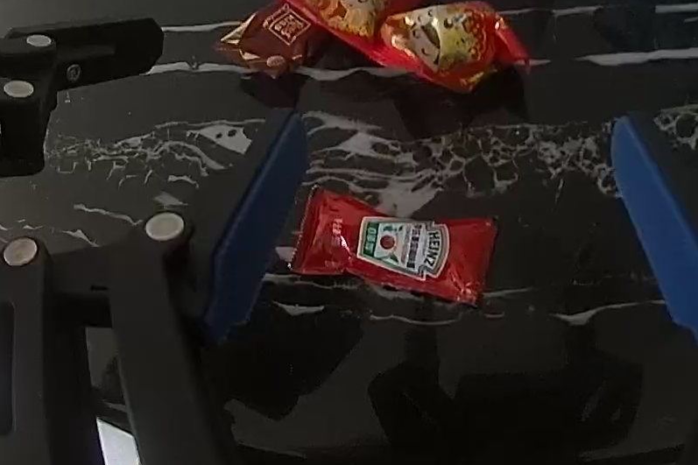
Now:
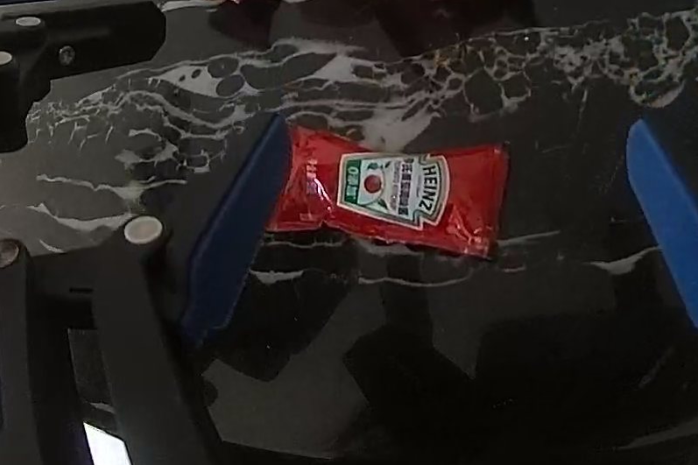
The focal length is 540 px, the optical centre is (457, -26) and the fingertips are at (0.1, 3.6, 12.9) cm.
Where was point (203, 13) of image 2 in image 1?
[236, 78]
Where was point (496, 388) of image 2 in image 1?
[474, 408]
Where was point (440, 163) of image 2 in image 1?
[442, 229]
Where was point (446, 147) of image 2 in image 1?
[447, 217]
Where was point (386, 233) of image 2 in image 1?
[396, 281]
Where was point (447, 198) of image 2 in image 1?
[447, 257]
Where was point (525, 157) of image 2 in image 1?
[509, 229]
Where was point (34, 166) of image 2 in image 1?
[71, 196]
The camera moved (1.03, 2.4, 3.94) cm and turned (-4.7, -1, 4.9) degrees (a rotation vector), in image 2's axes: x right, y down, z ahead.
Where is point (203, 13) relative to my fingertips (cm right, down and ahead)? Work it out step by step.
Match in image 1: (236, 78)
Lens distortion: too large to triangulate
Depth by eye ≈ 22.1 cm
Right of the camera ≈ -11.3 cm
Down from the camera ≈ 1.8 cm
From the fingertips = (right, down, depth) − fingertips = (-11.3, 1.8, 22.1) − (0.1, 3.6, 12.9) = (-11.4, -1.8, 9.2) cm
Would closing now pinch that exact spot? no
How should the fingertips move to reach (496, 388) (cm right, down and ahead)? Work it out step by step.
Match in image 1: (474, 408)
Lens distortion: too large to triangulate
Depth by eye ≈ 11.4 cm
Right of the camera ≈ 1.0 cm
Down from the camera ≈ 11.2 cm
From the fingertips = (right, down, depth) − fingertips = (1.0, 11.2, 11.4) − (0.1, 3.6, 12.9) = (0.9, 7.6, -1.5) cm
Would closing now pinch that exact spot? no
